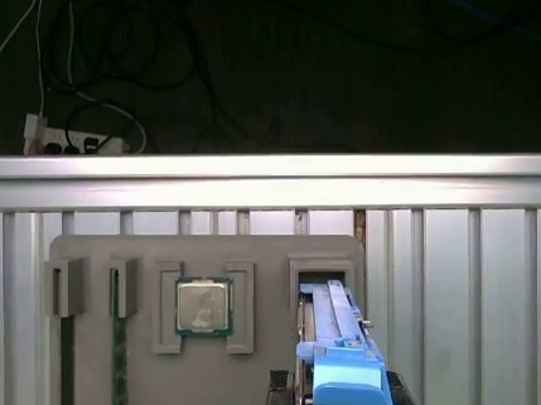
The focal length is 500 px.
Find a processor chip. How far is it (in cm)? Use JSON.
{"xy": [202, 299], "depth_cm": 32.0}
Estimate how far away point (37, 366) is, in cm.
33.9
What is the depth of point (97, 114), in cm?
117.4
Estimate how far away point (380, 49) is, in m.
1.184
